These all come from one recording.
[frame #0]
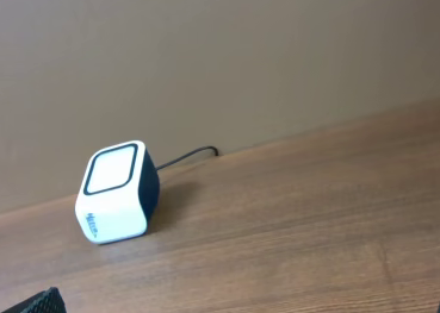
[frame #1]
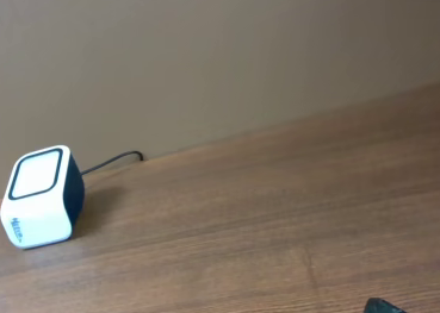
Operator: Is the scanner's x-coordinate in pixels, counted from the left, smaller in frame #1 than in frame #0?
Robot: Yes
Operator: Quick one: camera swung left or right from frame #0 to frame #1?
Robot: Right
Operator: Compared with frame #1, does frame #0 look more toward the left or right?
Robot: Left
